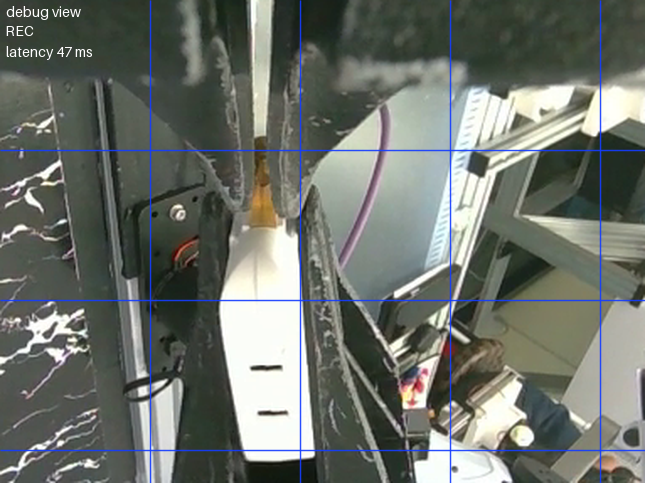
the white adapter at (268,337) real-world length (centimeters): 5.4
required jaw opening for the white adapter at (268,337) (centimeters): 1.7
